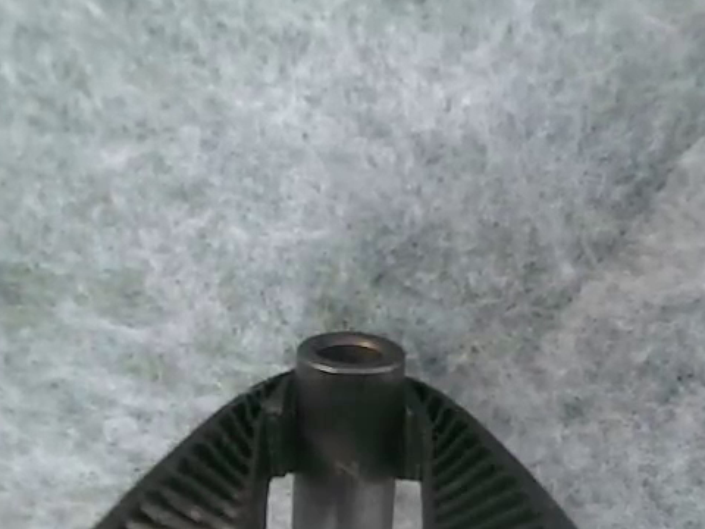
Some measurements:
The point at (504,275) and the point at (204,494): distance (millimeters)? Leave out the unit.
64
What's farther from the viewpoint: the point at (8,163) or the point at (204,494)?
point at (8,163)
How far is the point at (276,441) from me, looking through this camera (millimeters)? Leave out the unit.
110
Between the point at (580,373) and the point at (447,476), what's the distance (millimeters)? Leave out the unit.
42
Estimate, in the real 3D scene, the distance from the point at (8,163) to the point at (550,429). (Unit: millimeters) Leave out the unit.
111
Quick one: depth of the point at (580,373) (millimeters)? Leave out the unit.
126
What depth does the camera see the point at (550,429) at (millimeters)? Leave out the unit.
129
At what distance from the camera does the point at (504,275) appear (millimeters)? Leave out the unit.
122
